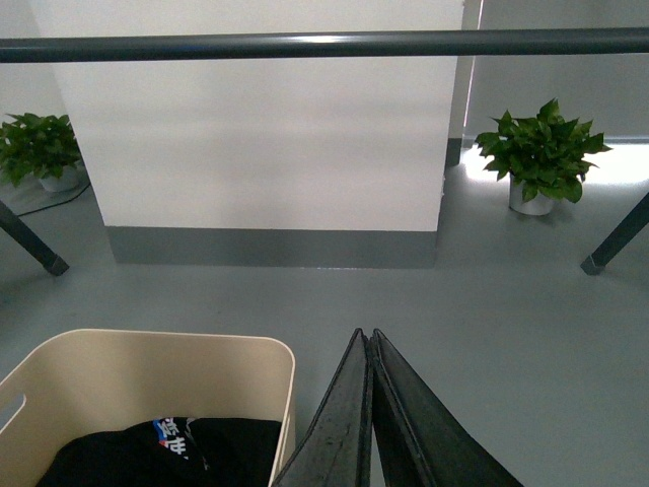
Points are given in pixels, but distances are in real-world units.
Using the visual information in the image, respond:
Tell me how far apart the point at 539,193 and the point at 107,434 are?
1318mm

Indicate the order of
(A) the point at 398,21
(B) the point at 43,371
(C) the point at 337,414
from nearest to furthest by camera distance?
(C) the point at 337,414 < (B) the point at 43,371 < (A) the point at 398,21

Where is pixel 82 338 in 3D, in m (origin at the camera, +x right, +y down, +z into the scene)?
(-0.342, 0.127, 0.566)

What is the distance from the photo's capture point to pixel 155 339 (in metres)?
0.559

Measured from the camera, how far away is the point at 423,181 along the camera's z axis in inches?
38.22

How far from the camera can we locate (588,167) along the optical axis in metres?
1.250

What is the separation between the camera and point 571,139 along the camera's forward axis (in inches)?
49.85

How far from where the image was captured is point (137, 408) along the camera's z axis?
634mm

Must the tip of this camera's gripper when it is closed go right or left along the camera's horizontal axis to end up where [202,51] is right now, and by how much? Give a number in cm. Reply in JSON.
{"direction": "left", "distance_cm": 13.7}

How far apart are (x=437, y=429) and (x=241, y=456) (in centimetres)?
56.6

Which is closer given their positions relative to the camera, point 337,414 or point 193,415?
point 337,414

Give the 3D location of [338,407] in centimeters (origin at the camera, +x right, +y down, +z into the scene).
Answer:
(0.2, 2.8, 7.1)

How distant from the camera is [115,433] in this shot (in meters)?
0.599

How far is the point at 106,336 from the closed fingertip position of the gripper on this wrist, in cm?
57.1

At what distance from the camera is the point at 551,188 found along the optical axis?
123.3 centimetres

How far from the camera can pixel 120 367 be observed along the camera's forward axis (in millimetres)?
594

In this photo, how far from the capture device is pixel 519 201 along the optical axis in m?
1.354

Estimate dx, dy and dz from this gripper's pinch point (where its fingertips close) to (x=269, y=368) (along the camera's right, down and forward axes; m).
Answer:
(-0.084, 0.144, 0.457)

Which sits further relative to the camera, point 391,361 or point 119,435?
point 119,435

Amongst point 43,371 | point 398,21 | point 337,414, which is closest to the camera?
point 337,414

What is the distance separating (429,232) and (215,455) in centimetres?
72.4

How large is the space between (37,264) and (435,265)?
1.126m

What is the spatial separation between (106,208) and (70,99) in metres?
0.277

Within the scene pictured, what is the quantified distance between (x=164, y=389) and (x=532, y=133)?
4.111 feet

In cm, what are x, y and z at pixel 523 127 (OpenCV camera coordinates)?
(64.1, -39.1, 129.0)

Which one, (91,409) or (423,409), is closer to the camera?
(423,409)

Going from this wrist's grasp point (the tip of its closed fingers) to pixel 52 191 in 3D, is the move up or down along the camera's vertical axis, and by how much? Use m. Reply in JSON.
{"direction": "up", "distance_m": 0.248}
